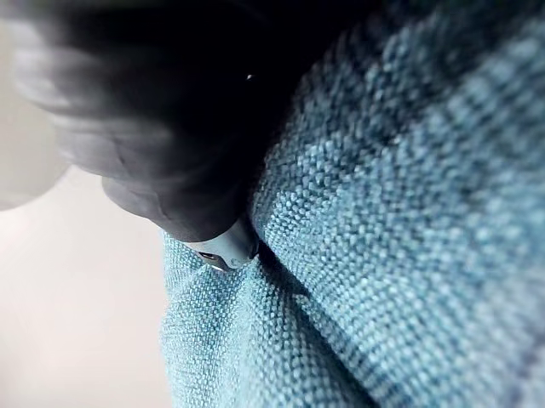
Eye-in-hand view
Give me the depth of the point at 349,335.
5.7 centimeters
Give an estimate of the distance between the blue weave located at 382,255 and the point at 238,292.
5.0 centimeters
Which one is closer up, the blue weave located at 382,255 or the point at 207,279?
the blue weave located at 382,255
